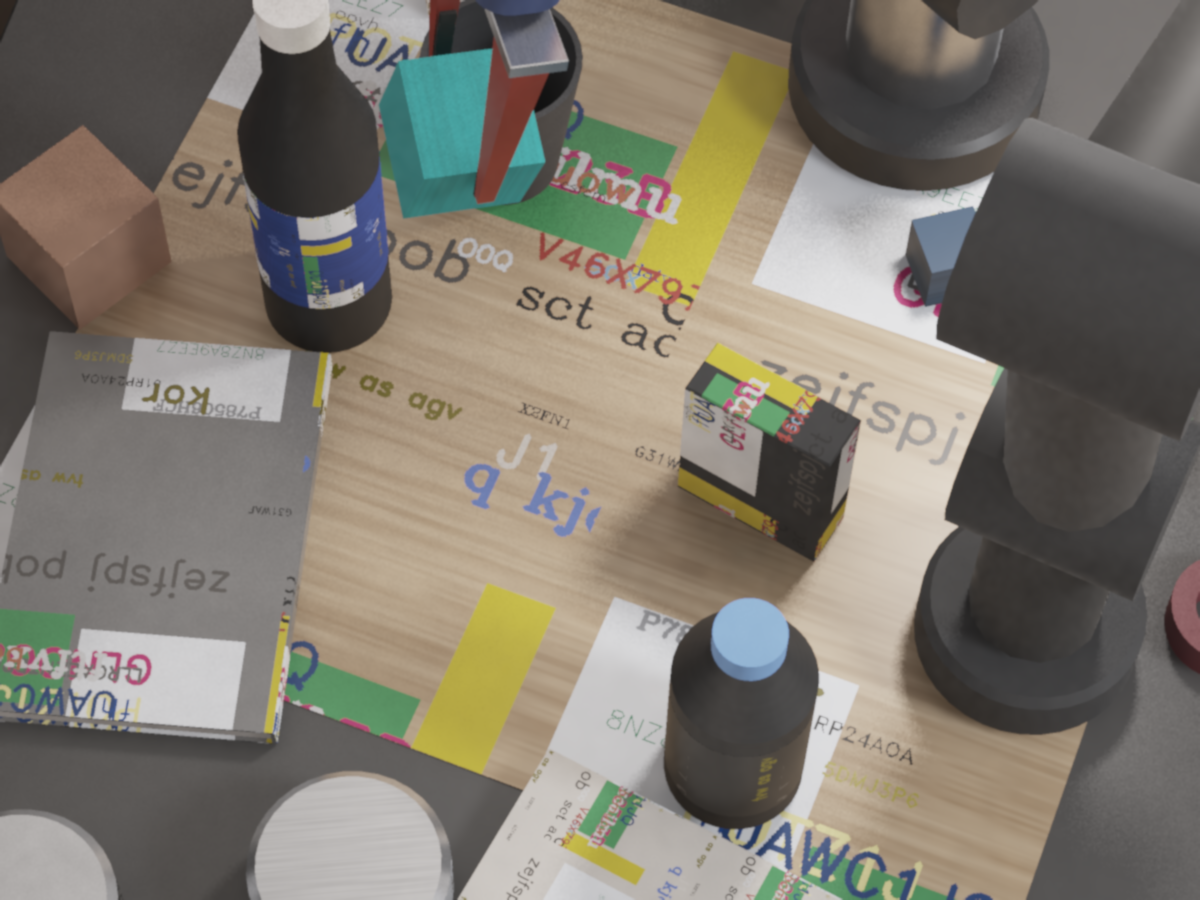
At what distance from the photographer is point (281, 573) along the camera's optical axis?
52.61 inches

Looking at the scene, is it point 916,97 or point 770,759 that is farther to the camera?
point 916,97

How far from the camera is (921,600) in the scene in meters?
1.312

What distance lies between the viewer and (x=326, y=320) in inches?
54.29

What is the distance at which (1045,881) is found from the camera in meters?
1.285

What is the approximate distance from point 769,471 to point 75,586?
310 millimetres

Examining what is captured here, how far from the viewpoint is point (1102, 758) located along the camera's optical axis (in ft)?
4.306

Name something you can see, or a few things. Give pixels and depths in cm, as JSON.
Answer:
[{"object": "box", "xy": [766, 451], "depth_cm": 129.7}, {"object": "bottle", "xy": [739, 715], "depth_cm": 120.6}]

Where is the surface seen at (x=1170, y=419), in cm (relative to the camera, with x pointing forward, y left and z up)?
(91.0, -17.2, 0.9)

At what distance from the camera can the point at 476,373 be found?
55.13 inches

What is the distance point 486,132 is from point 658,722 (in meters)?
0.314

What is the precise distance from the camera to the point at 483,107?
3.800ft

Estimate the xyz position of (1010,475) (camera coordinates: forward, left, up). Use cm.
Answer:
(116.3, -15.8, -1.0)

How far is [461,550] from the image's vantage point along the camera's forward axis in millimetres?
1356

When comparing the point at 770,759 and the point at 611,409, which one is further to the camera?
the point at 611,409

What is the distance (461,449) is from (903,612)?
0.703ft

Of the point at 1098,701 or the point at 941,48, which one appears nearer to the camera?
the point at 1098,701

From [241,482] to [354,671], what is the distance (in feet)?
0.338
